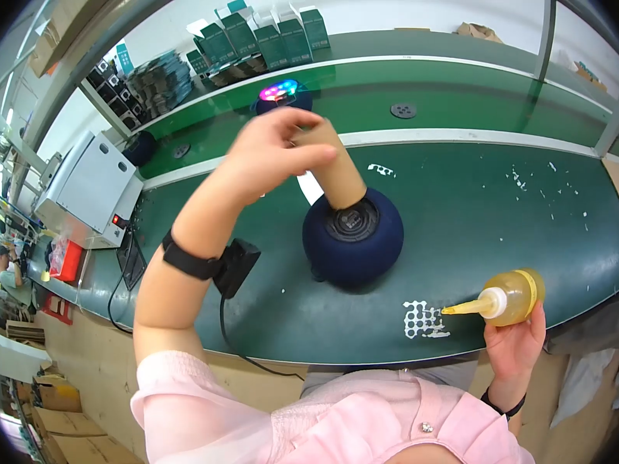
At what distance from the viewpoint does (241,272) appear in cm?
26.6

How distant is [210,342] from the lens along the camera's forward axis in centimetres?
36.0

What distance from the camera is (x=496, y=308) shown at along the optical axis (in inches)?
6.23

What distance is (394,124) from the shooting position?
761 millimetres

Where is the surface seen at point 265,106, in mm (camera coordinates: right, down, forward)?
(-98, -278, 468)

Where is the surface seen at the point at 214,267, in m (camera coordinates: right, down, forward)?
(-0.100, 0.038, 0.237)

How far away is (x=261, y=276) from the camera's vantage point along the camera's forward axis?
0.377 m

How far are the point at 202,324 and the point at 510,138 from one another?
0.787m

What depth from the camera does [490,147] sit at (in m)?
0.382

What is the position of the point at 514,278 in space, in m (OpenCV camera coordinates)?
(0.216, 0.048, 0.177)

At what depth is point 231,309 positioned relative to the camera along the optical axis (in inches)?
14.30

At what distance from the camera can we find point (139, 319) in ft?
0.667

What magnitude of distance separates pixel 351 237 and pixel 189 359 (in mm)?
223

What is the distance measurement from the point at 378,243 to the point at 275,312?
189 millimetres

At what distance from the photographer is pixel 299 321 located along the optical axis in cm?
33.2
